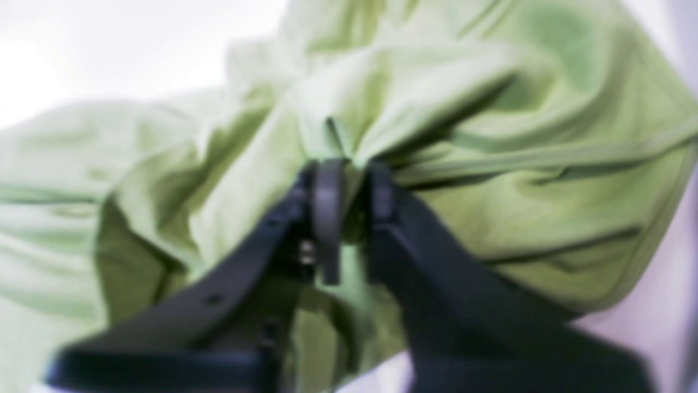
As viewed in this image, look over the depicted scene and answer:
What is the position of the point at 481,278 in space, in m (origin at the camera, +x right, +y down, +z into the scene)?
(0.027, 0.017, 0.061)

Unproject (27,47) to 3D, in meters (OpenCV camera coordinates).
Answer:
(-0.222, -0.103, 0.201)

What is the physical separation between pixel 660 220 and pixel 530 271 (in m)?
0.05

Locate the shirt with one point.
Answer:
(489,191)

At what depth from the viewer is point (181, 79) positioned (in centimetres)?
17.4

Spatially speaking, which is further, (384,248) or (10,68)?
(10,68)

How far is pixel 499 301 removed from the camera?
0.06m

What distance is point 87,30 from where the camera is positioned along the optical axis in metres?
0.19

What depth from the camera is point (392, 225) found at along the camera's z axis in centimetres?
7.9

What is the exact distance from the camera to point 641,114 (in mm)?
119

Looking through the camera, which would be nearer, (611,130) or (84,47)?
(611,130)

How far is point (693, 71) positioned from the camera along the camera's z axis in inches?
4.98

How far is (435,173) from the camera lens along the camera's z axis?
12.2 centimetres

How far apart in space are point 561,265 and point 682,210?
5.5 centimetres

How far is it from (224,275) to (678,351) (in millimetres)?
167

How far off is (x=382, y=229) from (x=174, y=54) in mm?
177

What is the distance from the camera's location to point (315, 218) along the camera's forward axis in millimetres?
90

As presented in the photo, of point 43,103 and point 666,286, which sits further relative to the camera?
point 43,103
